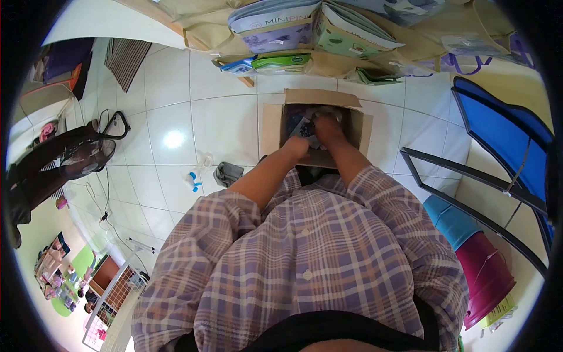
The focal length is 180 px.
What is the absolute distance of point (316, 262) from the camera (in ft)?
0.664

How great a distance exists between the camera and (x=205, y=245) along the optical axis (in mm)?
228

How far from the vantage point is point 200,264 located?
0.189 m

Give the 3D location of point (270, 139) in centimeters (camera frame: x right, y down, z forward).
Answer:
(-3.5, -12.5, 51.4)

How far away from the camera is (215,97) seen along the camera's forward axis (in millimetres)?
641

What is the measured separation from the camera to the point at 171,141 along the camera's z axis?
0.742 meters

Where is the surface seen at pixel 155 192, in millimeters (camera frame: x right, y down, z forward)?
(-787, 64, 908)

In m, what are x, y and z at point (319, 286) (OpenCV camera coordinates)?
(0.041, 0.115, 0.174)

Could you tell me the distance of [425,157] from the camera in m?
0.668

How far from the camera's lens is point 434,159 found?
2.198 feet

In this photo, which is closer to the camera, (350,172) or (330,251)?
(330,251)

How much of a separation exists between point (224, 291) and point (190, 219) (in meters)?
0.159

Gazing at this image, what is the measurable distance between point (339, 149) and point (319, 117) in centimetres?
14.4

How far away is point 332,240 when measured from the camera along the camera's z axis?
22.1cm

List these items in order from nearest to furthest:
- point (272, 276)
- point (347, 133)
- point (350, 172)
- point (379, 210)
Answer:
point (272, 276) → point (379, 210) → point (350, 172) → point (347, 133)

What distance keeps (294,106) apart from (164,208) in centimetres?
96.6

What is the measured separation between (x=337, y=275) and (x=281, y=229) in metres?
0.129

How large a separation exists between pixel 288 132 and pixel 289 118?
0.052m

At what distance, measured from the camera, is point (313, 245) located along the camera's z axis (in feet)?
0.759

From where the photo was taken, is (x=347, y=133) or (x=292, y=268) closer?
(x=292, y=268)

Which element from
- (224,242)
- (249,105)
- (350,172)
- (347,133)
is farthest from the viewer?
(249,105)

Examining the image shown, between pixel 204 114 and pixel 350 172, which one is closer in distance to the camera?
pixel 350 172

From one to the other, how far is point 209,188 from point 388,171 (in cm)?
85.1
